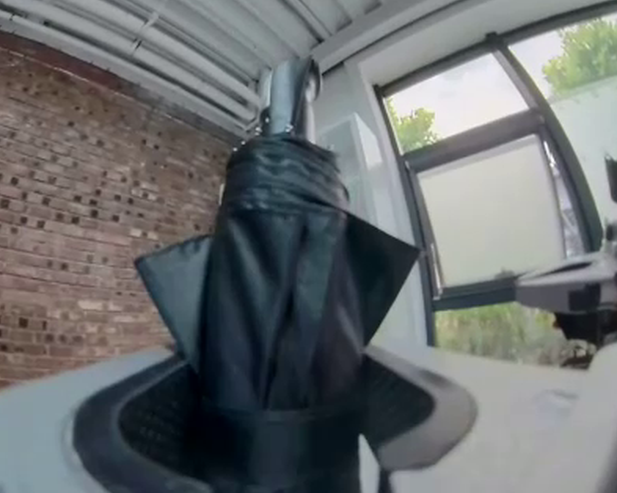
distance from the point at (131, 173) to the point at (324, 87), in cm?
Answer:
about 139 centimetres
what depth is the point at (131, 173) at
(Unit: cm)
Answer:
about 103 centimetres
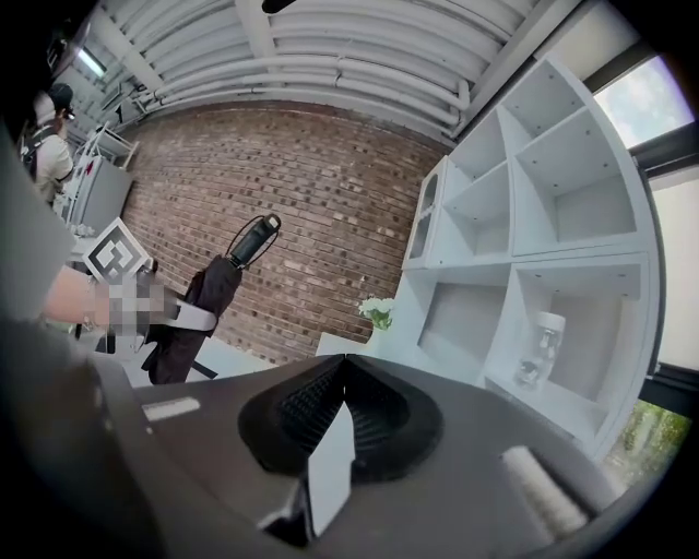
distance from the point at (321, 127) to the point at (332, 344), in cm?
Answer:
about 153 centimetres
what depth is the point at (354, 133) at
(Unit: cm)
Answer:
about 104 centimetres
